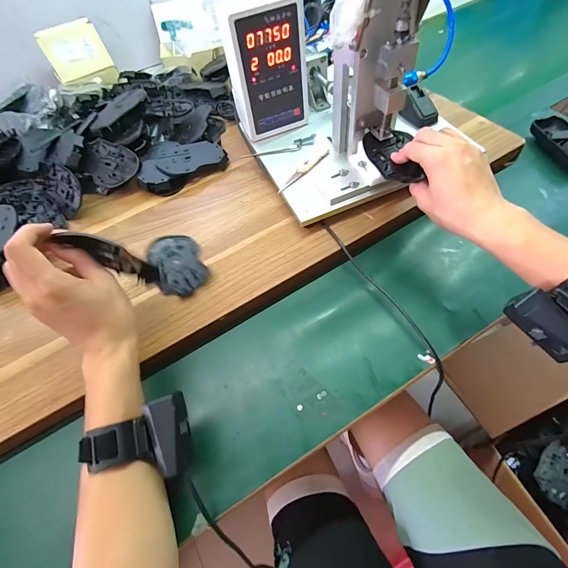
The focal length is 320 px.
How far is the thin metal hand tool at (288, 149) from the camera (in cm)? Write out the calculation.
Opposite edges: (242, 158), (316, 135)
True size across the view ≈ 12.6 cm
Size in the image = √((316 − 242)² + (158 − 135)²) = 77 px
Distance from the camera = focal length × true size ÷ size in the image = 320 × 12.6 ÷ 77 = 52.4 cm
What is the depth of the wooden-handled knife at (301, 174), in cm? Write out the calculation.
Opposite edges: (278, 191), (328, 149)
True size across the view ≈ 10.1 cm
Size in the image = √((328 − 278)² + (191 − 149)²) = 65 px
Distance from the camera = focal length × true size ÷ size in the image = 320 × 10.1 ÷ 65 = 49.7 cm
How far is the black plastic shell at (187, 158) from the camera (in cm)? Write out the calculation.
Opposite edges: (156, 160), (227, 157)
True size across the view ≈ 12.2 cm
Size in the image = √((227 − 156)² + (160 − 157)²) = 71 px
Distance from the camera = focal length × true size ÷ size in the image = 320 × 12.2 ÷ 71 = 55.0 cm
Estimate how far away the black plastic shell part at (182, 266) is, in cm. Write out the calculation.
Opposite edges: (162, 236), (189, 297)
True size across the view ≈ 9.1 cm
Size in the image = √((189 − 162)² + (297 − 236)²) = 67 px
Distance from the camera = focal length × true size ÷ size in the image = 320 × 9.1 ÷ 67 = 43.5 cm
